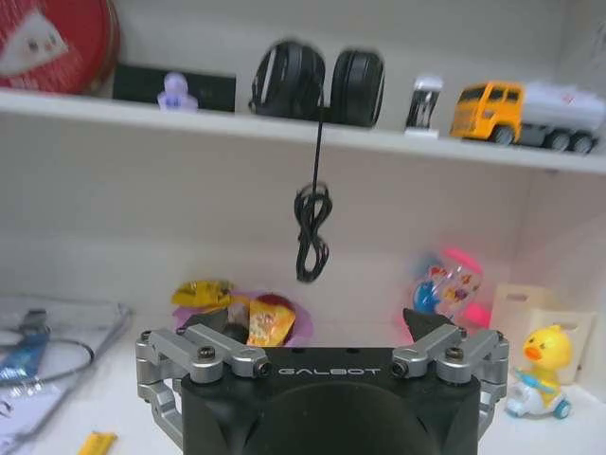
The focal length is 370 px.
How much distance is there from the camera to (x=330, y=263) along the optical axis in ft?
2.265

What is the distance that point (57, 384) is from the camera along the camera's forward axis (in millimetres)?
437

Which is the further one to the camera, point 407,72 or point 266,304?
point 407,72

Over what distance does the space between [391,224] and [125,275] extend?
48.7cm

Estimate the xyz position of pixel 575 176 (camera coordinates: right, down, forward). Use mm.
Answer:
(458, -89, 607)

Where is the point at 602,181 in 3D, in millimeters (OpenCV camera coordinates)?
(463, -75, 559)

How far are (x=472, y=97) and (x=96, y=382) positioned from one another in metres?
0.625

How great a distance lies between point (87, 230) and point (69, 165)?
111 millimetres

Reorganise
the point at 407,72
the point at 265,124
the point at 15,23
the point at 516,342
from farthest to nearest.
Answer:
the point at 407,72, the point at 516,342, the point at 15,23, the point at 265,124

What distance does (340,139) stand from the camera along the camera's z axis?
408mm

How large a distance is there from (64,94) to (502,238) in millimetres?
780

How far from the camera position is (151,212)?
2.079 ft

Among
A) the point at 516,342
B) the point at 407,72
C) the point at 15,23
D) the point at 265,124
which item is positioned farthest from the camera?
the point at 407,72

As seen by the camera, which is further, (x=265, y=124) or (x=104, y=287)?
(x=104, y=287)

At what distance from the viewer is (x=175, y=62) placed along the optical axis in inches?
23.07

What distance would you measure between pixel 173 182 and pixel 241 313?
0.247 m

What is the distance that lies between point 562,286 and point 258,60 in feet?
2.068

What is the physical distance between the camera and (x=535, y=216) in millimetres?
685

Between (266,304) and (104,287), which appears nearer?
(266,304)

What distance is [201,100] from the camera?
51.3cm

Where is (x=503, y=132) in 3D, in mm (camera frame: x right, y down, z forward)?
(275, -132, 494)

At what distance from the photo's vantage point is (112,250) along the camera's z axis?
0.640 meters

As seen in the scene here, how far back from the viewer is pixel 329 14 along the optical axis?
23.49 inches
